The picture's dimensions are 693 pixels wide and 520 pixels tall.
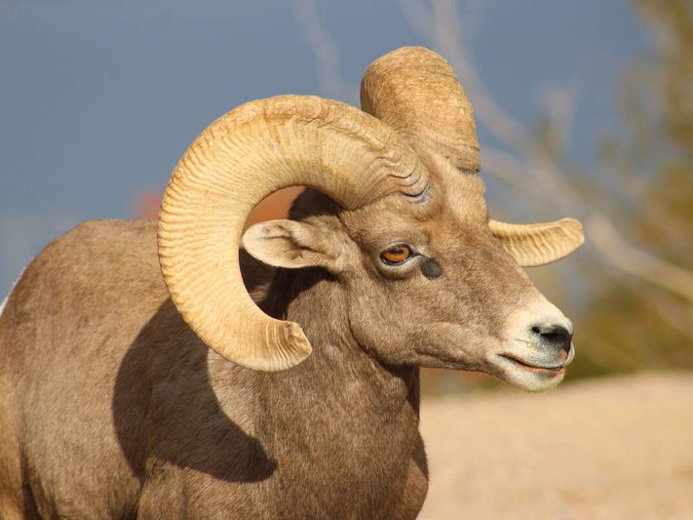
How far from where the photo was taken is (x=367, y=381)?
9477 mm

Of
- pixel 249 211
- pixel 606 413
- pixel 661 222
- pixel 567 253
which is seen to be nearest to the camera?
pixel 249 211

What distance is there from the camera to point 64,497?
1110 centimetres

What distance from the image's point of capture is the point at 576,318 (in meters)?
44.5

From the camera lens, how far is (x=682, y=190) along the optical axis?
43061mm

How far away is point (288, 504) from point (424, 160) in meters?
1.56

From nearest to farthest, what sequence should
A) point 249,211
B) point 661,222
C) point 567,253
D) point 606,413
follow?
point 249,211, point 567,253, point 606,413, point 661,222

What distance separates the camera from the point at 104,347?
36.4 feet

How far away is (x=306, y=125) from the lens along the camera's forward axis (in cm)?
908

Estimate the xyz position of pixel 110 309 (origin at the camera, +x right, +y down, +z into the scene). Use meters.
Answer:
(-1.16, 0.24, 11.25)

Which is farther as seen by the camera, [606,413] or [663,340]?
[663,340]

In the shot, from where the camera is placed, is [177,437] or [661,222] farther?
[661,222]

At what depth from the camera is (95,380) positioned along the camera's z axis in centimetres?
1100

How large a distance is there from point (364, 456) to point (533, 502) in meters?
11.1

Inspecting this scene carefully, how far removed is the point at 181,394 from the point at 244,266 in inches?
31.7

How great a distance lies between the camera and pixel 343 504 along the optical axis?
30.9ft

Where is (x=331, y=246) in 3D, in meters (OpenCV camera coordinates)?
(-0.06, -0.06, 9.41)

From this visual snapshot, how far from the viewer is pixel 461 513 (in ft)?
63.5

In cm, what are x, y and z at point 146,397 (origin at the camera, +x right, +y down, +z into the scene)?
(-92, 63, 1051)

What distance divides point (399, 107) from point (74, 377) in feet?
7.26

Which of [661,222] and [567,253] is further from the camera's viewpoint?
[661,222]

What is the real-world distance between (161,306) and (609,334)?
107 feet

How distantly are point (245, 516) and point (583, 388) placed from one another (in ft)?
76.4
